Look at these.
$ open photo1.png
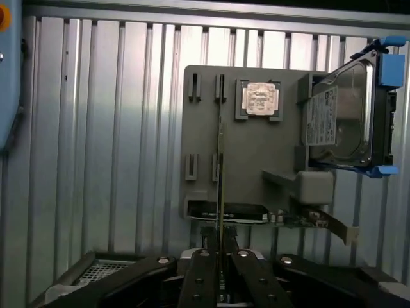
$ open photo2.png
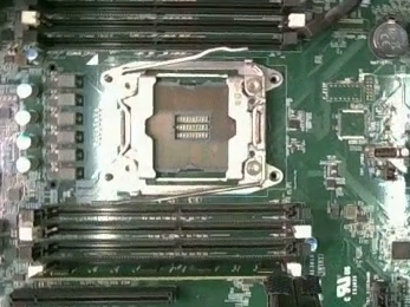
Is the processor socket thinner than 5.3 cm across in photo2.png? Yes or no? No
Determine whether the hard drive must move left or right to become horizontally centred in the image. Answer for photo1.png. Left
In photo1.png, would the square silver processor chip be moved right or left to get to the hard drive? Right
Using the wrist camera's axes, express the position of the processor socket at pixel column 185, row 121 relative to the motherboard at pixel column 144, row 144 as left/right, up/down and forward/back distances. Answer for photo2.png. Right: 2 cm, up: 1 cm and forward: 0 cm
